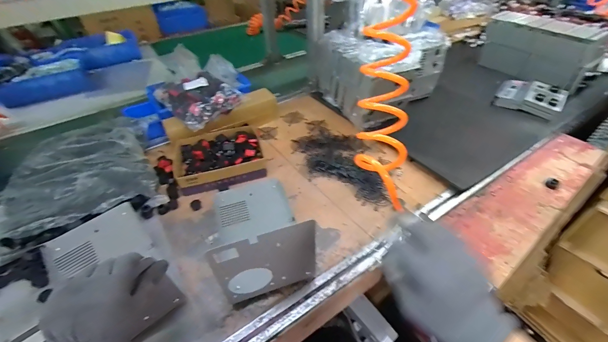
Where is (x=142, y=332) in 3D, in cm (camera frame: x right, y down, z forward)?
(-26.0, 26.1, 46.0)

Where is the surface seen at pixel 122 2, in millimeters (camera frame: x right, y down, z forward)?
(-380, -353, 606)

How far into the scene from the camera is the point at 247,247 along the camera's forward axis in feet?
1.28

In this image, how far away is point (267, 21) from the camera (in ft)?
4.10

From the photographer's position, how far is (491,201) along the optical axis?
0.63 m

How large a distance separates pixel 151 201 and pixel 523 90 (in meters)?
1.10

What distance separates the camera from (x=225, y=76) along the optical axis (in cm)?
94.0

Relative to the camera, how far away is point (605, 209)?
12.23 inches

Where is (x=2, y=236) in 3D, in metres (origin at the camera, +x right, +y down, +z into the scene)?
(-0.552, 0.120, 0.532)

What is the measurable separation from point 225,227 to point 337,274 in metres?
0.26

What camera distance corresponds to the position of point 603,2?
1.17m

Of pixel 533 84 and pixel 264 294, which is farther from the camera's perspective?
pixel 533 84

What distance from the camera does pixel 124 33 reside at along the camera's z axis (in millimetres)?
1203

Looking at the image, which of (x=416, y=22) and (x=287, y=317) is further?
(x=416, y=22)

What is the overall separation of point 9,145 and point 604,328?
1.34 metres

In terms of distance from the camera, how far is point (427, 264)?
25.8 centimetres

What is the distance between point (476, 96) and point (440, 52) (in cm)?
22.0

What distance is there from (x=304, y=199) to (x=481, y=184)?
42.5cm

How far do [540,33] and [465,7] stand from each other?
2.134ft

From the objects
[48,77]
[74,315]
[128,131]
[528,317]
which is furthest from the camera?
[48,77]

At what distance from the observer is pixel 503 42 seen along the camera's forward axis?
1.00 meters

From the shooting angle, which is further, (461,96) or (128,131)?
(461,96)

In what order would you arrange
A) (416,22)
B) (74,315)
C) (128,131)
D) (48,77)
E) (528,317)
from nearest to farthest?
(74,315)
(528,317)
(128,131)
(416,22)
(48,77)
